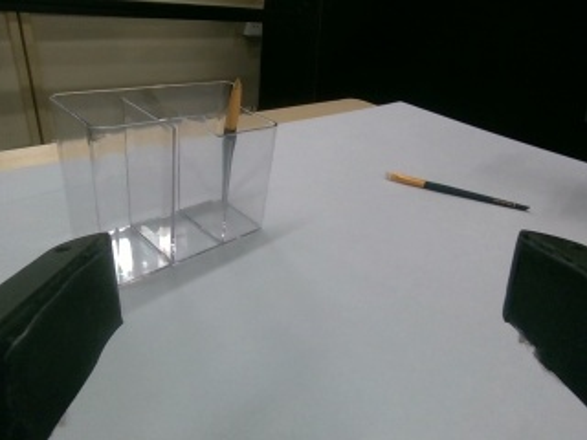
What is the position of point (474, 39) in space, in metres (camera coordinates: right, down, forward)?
(0.542, -0.544, 1.220)

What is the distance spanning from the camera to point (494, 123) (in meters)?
1.241

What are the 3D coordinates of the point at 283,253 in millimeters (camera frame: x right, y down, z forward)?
(-8, 25, 292)

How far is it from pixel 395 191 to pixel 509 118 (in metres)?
0.995

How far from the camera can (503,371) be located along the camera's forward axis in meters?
0.231

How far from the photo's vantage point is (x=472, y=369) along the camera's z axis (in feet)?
0.750

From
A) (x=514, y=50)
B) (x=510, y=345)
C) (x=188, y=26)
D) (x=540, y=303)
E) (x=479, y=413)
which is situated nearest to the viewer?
(x=540, y=303)

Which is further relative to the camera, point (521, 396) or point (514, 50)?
point (514, 50)

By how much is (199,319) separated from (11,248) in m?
0.137

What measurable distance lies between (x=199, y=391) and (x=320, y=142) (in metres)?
0.376

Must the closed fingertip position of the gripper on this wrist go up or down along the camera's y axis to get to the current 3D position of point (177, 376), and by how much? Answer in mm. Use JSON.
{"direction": "down", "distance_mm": 69}

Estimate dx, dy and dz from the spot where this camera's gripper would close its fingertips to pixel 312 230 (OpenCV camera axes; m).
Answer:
(0.012, 0.001, 0.213)

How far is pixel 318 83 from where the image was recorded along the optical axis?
1642 mm

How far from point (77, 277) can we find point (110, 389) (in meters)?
0.138

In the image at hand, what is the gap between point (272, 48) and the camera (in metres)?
1.429

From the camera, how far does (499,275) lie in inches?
12.33

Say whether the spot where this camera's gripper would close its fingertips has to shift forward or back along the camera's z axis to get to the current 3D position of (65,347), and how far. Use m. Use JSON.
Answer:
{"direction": "back", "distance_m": 0.049}

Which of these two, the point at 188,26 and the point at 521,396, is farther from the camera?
the point at 188,26

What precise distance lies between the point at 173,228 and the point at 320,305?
103 millimetres

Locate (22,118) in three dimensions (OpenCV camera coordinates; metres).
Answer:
(-0.889, -0.335, 1.253)

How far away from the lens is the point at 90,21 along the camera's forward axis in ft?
4.252

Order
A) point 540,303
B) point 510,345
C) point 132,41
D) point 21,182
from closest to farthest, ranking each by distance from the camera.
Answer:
point 540,303, point 510,345, point 21,182, point 132,41

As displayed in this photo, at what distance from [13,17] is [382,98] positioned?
47.80 inches

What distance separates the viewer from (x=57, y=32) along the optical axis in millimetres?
1236

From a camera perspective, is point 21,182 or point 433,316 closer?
point 433,316

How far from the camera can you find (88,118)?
0.228m

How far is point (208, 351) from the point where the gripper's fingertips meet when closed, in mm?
122
